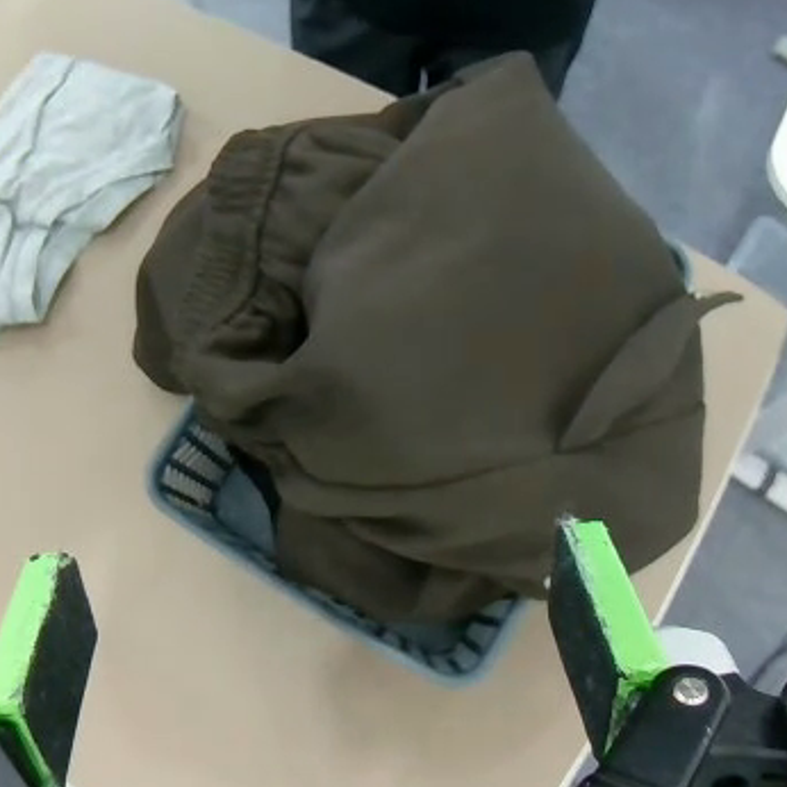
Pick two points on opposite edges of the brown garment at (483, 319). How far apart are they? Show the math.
Real size: about 23.4 cm
Edge pixels: (269, 468), (642, 211)
Apparent size = sqrt((642 - 269)^2 + (468 - 211)^2) = 453 px
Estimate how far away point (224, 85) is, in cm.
69.3
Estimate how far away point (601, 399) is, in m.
0.376
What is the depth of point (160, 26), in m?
0.721
